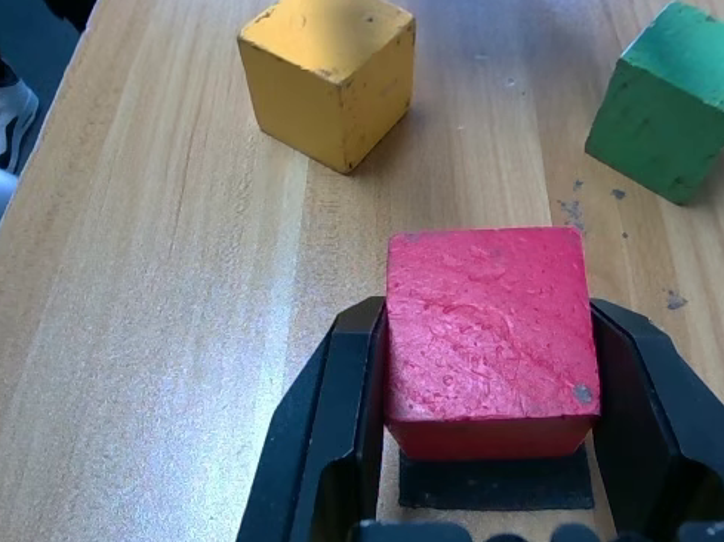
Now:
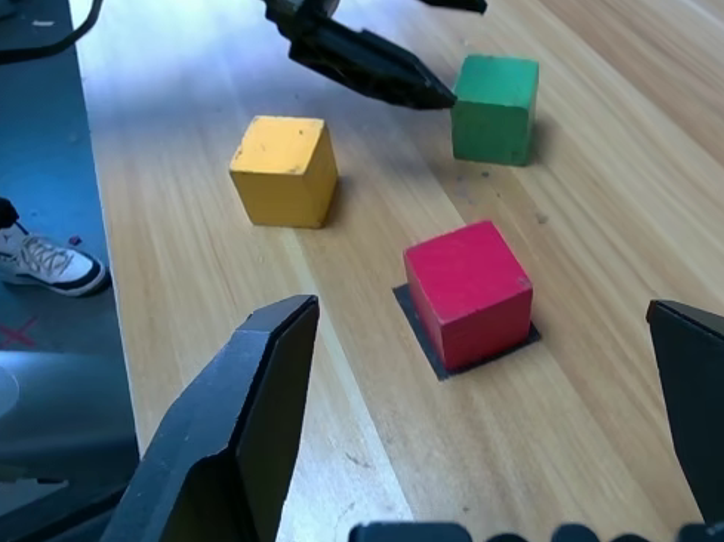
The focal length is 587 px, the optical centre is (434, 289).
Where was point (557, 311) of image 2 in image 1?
hidden
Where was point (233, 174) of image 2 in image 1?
[241, 43]
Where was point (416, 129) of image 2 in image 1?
[548, 85]
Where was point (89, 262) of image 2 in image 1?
hidden
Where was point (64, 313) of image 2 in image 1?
hidden
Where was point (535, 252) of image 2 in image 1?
hidden
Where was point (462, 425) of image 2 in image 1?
out of view
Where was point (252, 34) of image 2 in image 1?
out of view
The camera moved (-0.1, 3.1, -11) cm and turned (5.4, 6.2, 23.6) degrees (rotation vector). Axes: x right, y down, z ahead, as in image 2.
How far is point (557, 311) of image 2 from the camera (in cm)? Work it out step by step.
Same point in image 1: hidden, so can't triangulate
Depth ≈ 26.4 cm
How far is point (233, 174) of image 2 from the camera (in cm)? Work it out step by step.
Same point in image 1: (241, 43)
Lens distortion: small
Corrected for the turn = (241, 43) rotated by (-5.4, -6.2, -23.6) degrees = (101, 205)
Shift in x = 101 - 233 = -132 px
Pixels from centre = 101 - 434 = -333 px
Depth = (focal length · move right - pixels from centre · move ahead) / shift = (587 · (-0.1) - (-333) · (-11)) / (-132) = (-58.7 - 3663) / (-132) = -3721.7 / (-132) = 28.2 cm
